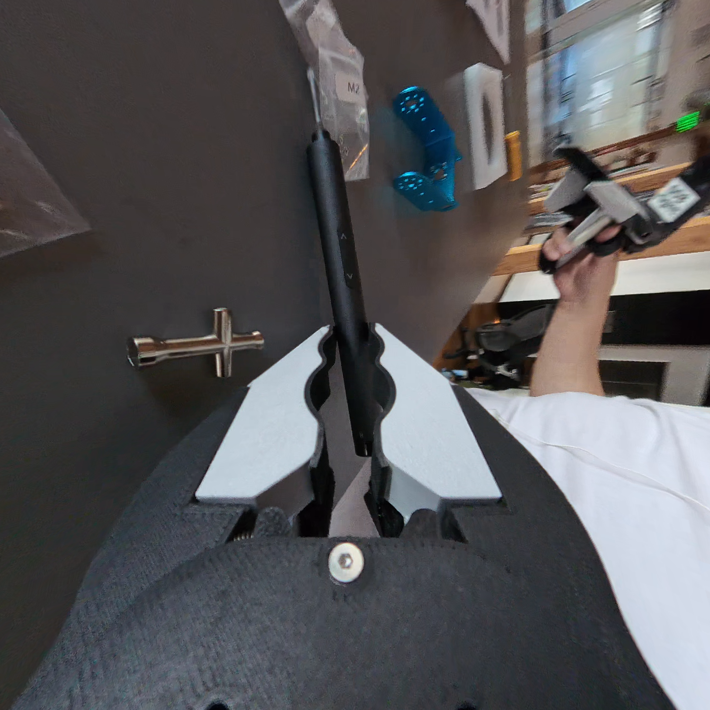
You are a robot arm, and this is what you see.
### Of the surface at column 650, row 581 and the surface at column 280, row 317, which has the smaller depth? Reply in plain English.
The surface at column 280, row 317, by the look of it.

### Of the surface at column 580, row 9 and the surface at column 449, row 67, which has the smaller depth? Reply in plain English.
The surface at column 449, row 67, by the look of it.

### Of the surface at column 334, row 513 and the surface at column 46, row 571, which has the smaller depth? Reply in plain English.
The surface at column 46, row 571, by the look of it.

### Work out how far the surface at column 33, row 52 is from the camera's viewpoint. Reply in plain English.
Roughly 3.0 inches.

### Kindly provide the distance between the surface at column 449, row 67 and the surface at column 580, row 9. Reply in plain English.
Looks like 316.2 inches.

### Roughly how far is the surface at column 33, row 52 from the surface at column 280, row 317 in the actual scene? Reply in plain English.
About 3.9 inches.

